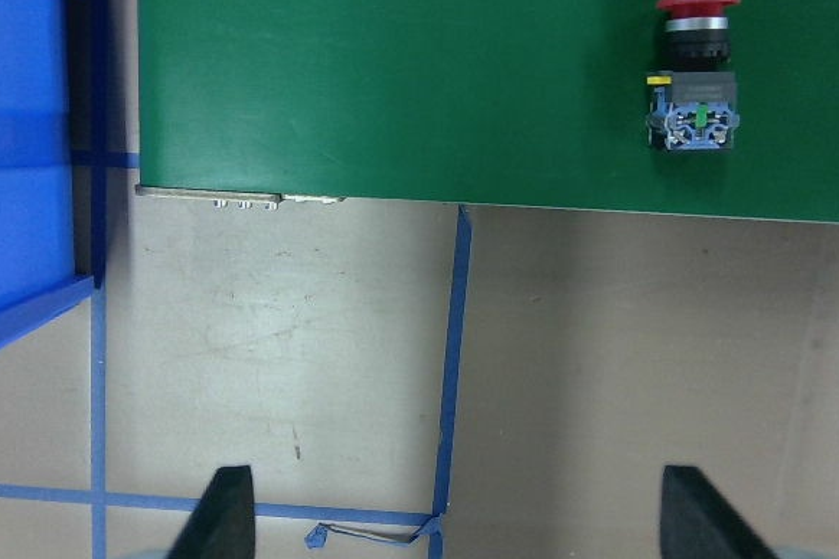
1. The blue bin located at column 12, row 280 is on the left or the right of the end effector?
Left.
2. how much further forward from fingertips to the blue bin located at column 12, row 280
20.5 cm.
